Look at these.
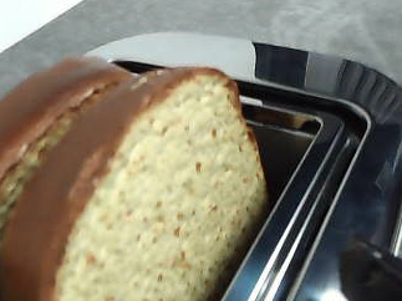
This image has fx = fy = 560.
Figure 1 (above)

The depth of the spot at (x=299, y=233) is 17 cm.
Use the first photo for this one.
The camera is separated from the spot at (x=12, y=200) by 14 cm.
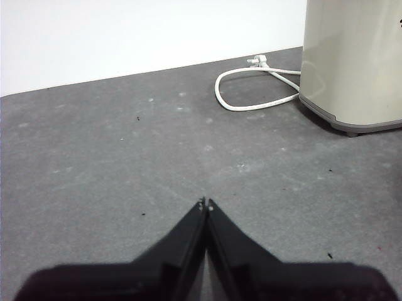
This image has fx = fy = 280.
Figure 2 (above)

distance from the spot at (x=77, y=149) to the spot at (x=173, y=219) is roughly 23 cm
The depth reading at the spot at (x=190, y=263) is 8 cm.
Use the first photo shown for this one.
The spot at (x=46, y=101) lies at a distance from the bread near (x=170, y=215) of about 5 cm.
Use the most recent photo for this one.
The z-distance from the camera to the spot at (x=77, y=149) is 44 cm.
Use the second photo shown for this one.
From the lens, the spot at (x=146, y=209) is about 31 cm away.
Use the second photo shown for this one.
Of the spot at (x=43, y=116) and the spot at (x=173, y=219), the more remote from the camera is the spot at (x=43, y=116).
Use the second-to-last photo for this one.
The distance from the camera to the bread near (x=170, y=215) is 16 cm.
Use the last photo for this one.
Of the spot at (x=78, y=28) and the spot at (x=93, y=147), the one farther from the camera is the spot at (x=78, y=28).
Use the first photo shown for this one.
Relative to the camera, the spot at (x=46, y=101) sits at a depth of 16 cm.
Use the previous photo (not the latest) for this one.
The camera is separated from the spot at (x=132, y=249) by 14 cm.
